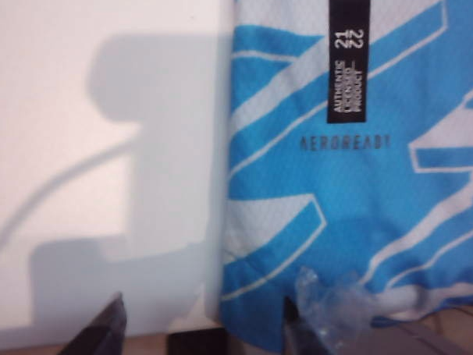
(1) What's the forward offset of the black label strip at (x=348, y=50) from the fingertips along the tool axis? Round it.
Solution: approximately 3 inches
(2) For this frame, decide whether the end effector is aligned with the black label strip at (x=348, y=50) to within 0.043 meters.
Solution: no
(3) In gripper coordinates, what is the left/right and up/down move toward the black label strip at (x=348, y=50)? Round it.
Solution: right by 2 inches, then up by 2 inches
